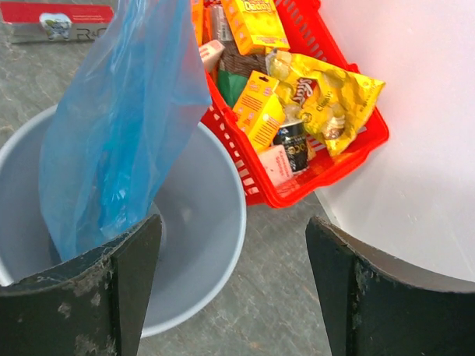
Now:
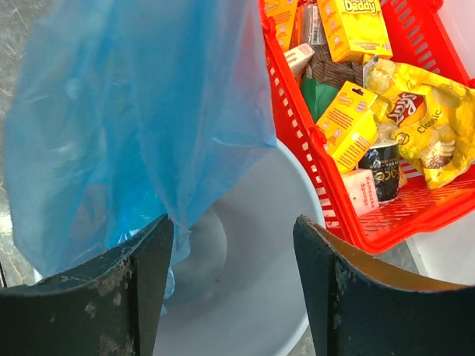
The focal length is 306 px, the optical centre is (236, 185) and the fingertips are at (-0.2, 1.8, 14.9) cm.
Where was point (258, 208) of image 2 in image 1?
[189, 185]
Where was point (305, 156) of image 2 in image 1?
[223, 134]
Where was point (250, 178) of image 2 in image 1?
[183, 159]
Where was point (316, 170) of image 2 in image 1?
[233, 145]
